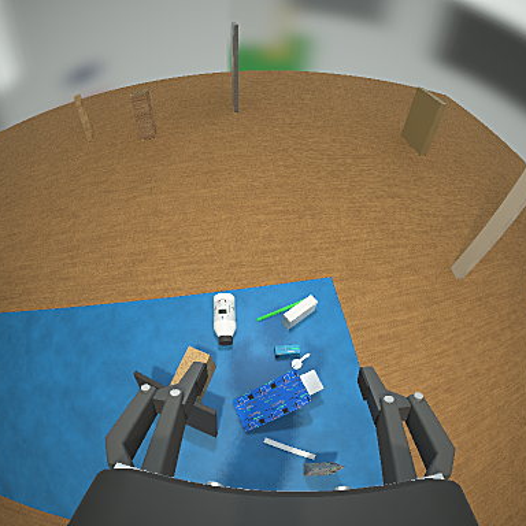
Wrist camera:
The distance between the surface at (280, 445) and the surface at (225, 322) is 0.269 m.
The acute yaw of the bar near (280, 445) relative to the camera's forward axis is 68 deg.
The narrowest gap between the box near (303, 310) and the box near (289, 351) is 0.042 m.
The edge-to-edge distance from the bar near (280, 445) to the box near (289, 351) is 0.167 m.
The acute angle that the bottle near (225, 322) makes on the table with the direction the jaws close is 81 deg.
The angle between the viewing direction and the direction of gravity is 35 deg.
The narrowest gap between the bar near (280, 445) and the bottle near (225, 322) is 0.202 m.
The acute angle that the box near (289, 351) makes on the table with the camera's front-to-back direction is 85 deg.
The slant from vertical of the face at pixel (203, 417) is 20 deg.
